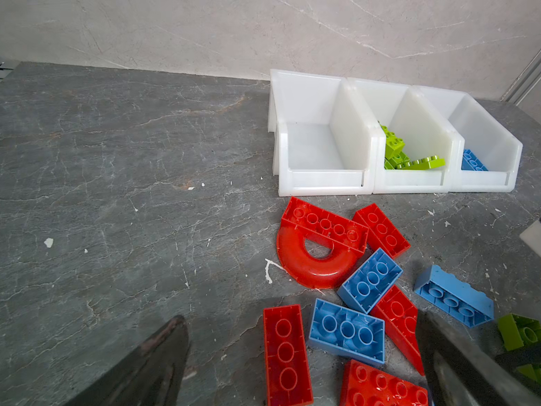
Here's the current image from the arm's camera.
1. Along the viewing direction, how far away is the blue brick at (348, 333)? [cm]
About 20.3 centimetres.
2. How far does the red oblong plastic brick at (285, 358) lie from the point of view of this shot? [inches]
Roughly 7.2 inches from the viewpoint.
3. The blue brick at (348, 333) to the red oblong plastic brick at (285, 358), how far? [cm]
About 5.7 centimetres apart.
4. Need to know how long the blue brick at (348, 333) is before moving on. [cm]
Best guess, 6.4 centimetres.
